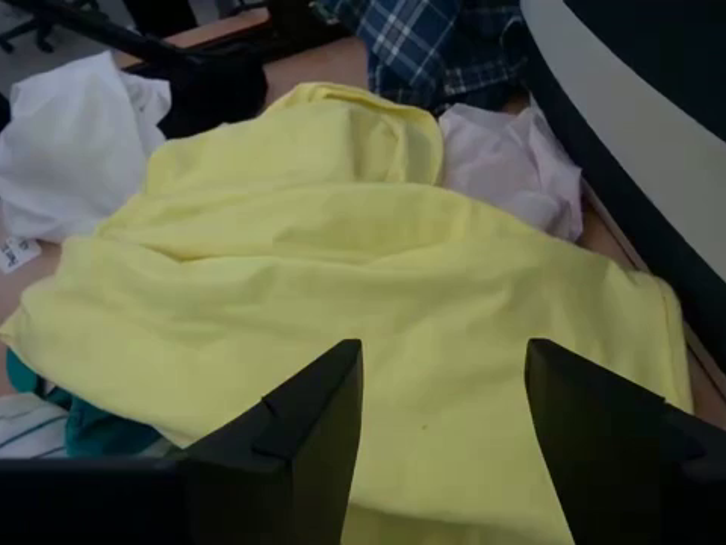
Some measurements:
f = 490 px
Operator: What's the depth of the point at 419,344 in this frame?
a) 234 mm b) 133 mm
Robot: a) 234 mm
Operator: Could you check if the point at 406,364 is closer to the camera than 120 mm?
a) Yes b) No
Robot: b) No
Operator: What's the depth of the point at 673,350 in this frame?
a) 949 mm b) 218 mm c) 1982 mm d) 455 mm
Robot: b) 218 mm
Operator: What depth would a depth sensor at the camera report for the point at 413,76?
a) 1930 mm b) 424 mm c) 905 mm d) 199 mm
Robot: b) 424 mm
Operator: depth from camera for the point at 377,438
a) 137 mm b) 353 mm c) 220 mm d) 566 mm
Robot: c) 220 mm
